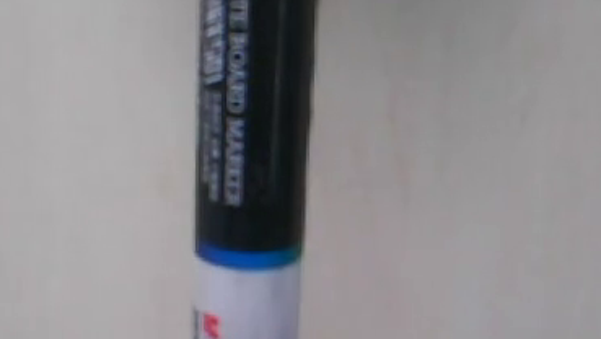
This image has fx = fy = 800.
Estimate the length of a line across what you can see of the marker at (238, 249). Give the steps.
Actual span ≈ 1.3 cm
Endpoints: (196, 249), (300, 251)
Span in pixels = √((300 - 196)² + (251 - 249)²) = 104 px
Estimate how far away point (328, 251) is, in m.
0.170
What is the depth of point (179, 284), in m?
0.180
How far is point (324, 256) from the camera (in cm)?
17.1
